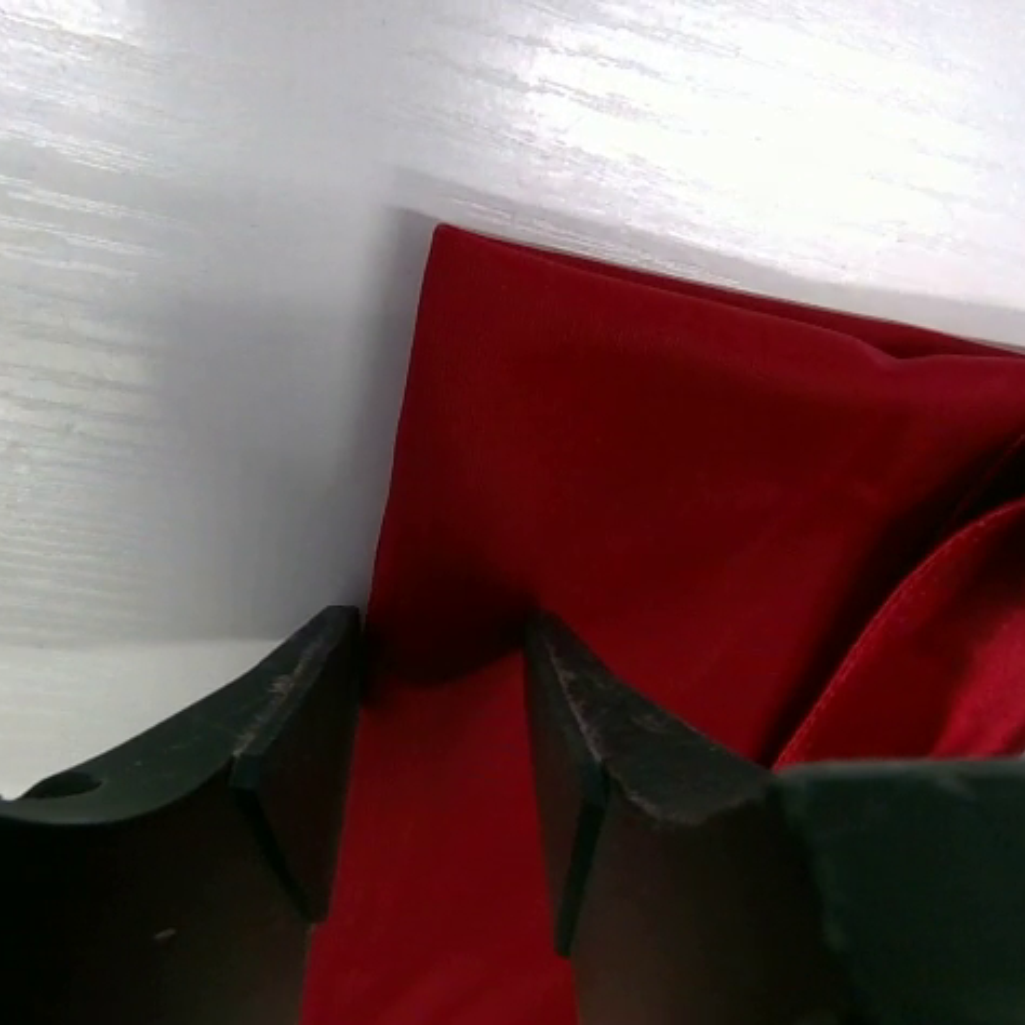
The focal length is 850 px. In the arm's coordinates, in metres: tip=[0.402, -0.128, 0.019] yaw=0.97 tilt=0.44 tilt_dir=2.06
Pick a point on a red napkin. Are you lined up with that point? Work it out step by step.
Red napkin: at (844, 535)
Spot straight below the gripper: (438, 617)
Gap right in the image: about 0.079 m
Gap up in the image: about 0.007 m
Image right, in the arm's axes = (cos(yaw), sin(yaw)) = (cos(0.97), sin(0.97)) = (0.565, 0.825)
Image up, in the arm's axes = (-sin(yaw), cos(yaw)) = (-0.825, 0.565)
Move = gap right * image right + gap up * image up = 0.079 * (0.565, 0.825) + 0.007 * (-0.825, 0.565) = (0.039, 0.069) m
New position = tip + move = (0.402, -0.128) + (0.039, 0.069) = (0.441, -0.059) m
Length of the move = sqrt(0.039^2 + 0.069^2) = 0.079 m
Lined up (within 0.02 m)? 0.079 >= 0.02, so no
